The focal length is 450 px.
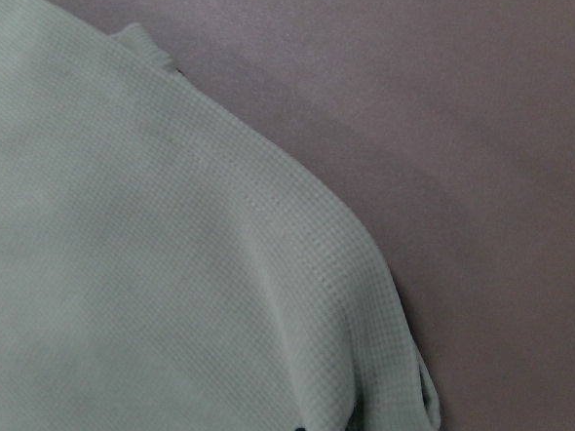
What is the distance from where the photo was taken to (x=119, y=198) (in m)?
0.190

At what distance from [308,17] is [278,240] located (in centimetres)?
9.3

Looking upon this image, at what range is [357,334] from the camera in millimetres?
159

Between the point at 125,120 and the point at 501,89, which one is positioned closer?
the point at 501,89

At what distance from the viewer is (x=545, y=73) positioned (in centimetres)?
16.3

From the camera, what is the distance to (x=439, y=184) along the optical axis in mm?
168

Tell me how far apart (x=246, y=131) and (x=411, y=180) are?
66mm

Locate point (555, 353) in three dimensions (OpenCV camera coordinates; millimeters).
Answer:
(93, 48, 157)

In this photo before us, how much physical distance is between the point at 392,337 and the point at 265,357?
48 mm

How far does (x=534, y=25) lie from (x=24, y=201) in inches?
8.63

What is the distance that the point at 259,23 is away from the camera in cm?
18.7

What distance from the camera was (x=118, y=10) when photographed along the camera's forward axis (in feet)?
0.661

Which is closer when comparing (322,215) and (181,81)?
(322,215)

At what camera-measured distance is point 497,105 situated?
0.166 metres

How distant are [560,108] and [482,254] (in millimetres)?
59

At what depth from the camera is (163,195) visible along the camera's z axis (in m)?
0.185

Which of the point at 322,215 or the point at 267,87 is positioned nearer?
the point at 322,215

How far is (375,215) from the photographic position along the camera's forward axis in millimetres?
172

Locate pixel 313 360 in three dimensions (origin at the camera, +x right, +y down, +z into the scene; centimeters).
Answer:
(0.9, 4.9, 15.4)

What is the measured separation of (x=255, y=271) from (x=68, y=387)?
99 mm

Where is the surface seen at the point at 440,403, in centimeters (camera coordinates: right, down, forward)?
(5.5, 6.8, 16.3)
